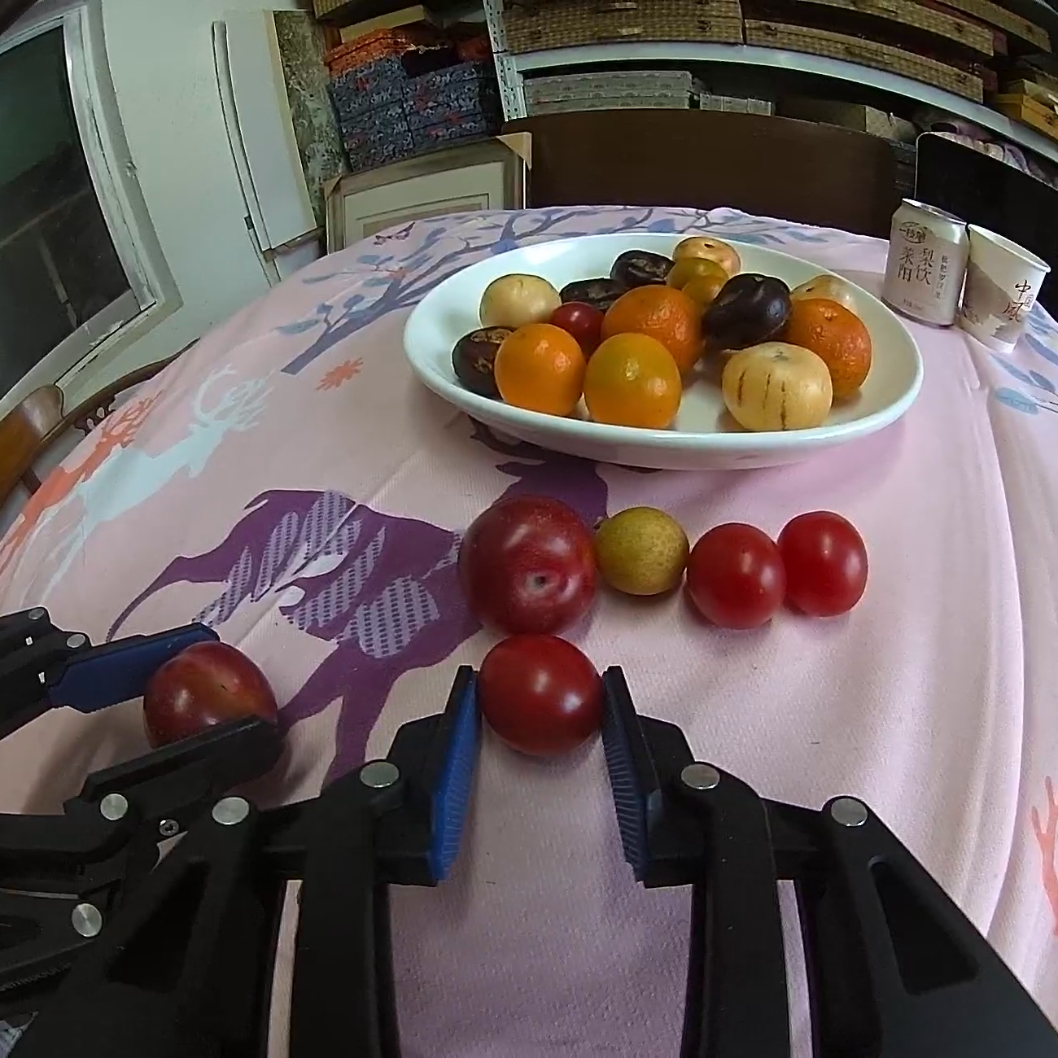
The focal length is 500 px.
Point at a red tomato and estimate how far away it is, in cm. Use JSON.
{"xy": [539, 704], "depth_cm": 10.8}
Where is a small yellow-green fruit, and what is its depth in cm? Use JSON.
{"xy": [641, 549], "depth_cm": 13.4}
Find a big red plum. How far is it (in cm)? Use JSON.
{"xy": [527, 574], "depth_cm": 12.4}
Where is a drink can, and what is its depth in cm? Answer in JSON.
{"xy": [922, 264], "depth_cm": 23.2}
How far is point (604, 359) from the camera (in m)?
0.17
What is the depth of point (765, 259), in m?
0.27
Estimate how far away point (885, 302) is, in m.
0.28
